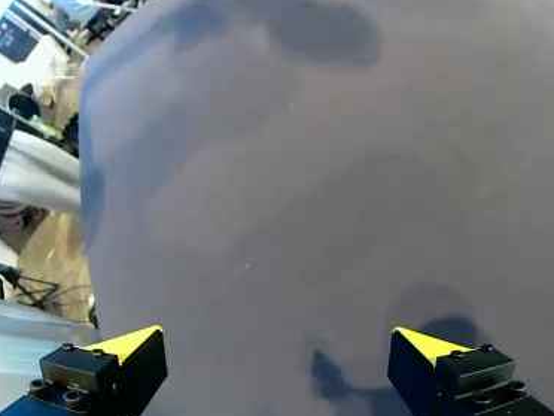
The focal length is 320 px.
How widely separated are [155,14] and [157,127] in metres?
0.43

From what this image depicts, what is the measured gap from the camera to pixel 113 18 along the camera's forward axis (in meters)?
2.38

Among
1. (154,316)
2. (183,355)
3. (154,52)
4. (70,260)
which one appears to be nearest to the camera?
(183,355)

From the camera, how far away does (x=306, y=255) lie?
10.55 inches

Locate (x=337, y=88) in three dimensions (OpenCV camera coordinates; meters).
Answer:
(0.064, -0.127, 0.312)

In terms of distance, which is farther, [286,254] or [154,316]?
[154,316]

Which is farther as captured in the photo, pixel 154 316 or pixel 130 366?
pixel 154 316

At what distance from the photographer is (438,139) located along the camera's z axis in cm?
24.7

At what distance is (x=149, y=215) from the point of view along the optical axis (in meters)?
0.37

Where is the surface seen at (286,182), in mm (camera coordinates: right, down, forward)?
(9, -24, 300)

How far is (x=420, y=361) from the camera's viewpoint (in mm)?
84

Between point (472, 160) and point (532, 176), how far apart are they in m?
0.06

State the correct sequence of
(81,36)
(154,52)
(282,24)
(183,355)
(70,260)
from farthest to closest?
1. (81,36)
2. (70,260)
3. (154,52)
4. (282,24)
5. (183,355)

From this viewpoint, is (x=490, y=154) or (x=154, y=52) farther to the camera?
(x=154, y=52)

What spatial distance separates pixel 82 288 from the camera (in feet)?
5.36

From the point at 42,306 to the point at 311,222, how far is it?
7.919 ft

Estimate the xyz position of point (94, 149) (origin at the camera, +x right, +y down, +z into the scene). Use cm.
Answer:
(-34.1, -11.1, 50.8)

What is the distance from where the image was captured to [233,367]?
261 millimetres

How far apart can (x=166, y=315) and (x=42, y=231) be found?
106.35 inches

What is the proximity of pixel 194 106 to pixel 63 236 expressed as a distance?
2.17m

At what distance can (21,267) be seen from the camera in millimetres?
2265

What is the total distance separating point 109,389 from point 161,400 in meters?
0.28

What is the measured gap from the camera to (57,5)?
2.11m
